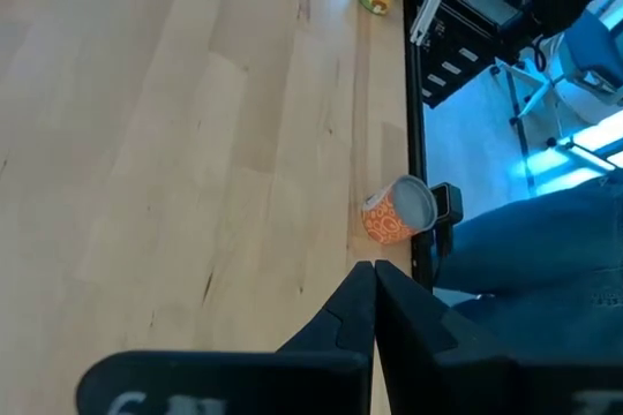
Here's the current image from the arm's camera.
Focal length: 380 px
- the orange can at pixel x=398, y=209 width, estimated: 0.06 m
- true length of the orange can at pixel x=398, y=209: 0.09 m
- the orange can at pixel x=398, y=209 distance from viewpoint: 0.40 m
